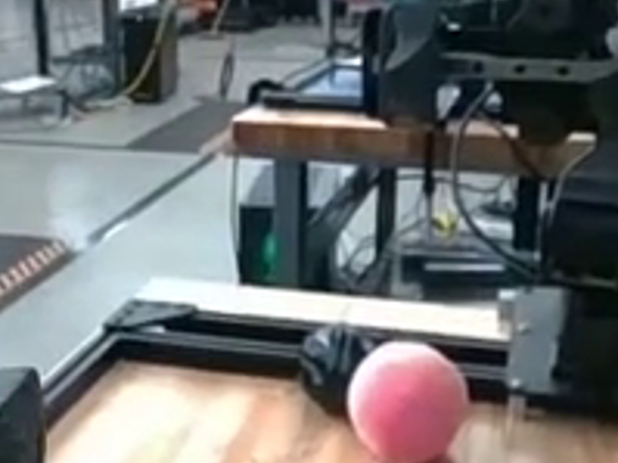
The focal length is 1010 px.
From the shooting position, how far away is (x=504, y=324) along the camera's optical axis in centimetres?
84.1

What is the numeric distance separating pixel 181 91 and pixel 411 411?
18.648 ft

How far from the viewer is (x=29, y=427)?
0.100m

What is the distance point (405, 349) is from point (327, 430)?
0.288 ft

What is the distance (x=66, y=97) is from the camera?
5.887 metres

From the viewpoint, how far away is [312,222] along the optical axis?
203.3 cm

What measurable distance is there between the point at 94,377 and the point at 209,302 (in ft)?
0.469

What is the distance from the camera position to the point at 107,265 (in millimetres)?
3518

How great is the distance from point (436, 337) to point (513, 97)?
0.364 metres

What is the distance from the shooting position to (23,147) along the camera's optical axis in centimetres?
515.5

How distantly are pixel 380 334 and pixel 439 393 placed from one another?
0.671 ft

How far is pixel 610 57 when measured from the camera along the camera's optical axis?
1.519 feet

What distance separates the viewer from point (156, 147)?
16.941 ft

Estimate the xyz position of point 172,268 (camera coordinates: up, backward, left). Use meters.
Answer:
(-0.131, -3.515, 0.478)

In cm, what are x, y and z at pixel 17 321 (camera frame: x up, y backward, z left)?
(-27.6, -306.8, 89.4)

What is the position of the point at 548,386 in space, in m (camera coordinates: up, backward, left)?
(-0.110, -0.713, -0.169)

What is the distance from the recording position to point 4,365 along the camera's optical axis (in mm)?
2777
